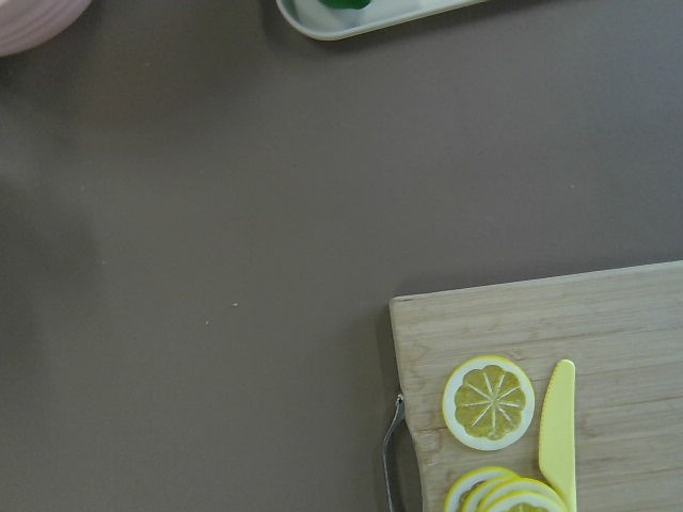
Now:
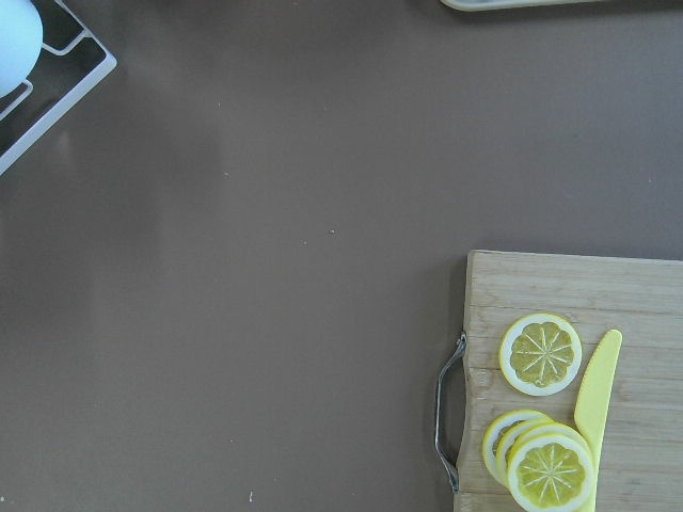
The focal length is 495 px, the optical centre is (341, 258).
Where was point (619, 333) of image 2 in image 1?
[571, 362]
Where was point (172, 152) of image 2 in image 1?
[43, 251]
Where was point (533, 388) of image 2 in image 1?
[487, 443]
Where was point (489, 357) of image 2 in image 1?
[432, 416]
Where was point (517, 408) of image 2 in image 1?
[474, 467]
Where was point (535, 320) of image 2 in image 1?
[474, 366]
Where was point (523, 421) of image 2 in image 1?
[483, 483]
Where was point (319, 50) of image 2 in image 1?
[187, 110]
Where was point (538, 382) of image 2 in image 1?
[491, 434]
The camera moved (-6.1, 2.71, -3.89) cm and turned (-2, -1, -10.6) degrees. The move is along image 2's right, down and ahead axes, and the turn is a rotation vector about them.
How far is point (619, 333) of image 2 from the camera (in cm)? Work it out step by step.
Match in image 1: (571, 362)
Lens distortion: small
Corrected for the turn = (571, 362) rotated by (2, 1, 10.6) degrees = (558, 386)
Disparity in x = 558 - 619 = -61 px
Pixels from centre = 558 - 341 = 217 px
Depth = (focal length * move right - pixels from centre * move ahead) / disparity = (495 * (-6.1) - 217 * (-3.89)) / (-61) = (-3019.5 - (-844.13)) / (-61) = -2175.37 / (-61) = 35.7 cm
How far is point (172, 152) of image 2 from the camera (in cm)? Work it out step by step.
Match in image 1: (43, 251)
Lens distortion: small
Corrected for the turn = (43, 251) rotated by (2, 1, 10.6) degrees = (62, 180)
Disparity in x = 62 - 172 = -110 px
Pixels from centre = 62 - 341 = -279 px
Depth = (focal length * move right - pixels from centre * move ahead) / disparity = (495 * (-6.1) - (-279) * (-3.89)) / (-110) = (-3019.5 - 1085.31) / (-110) = -4104.81 / (-110) = 37.3 cm
